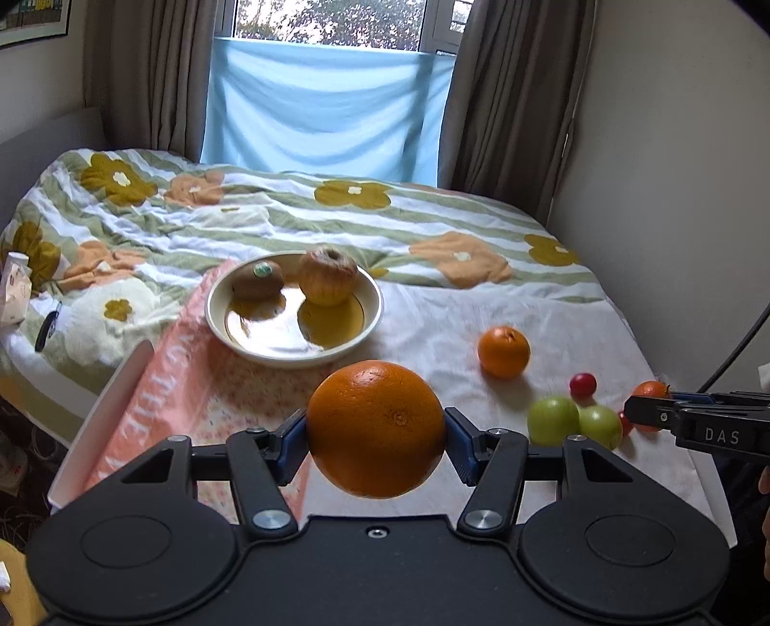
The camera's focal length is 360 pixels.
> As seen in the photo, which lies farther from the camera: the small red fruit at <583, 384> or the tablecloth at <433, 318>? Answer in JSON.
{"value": "tablecloth"}
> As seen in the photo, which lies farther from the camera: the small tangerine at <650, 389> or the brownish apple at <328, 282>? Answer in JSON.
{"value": "brownish apple"}
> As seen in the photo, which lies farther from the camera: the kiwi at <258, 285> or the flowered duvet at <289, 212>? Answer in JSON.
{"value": "flowered duvet"}
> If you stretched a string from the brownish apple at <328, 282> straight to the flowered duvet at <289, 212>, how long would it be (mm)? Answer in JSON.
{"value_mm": 748}
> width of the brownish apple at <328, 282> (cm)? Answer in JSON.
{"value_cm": 6.8}
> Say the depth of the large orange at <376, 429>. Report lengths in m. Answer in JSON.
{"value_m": 0.117}
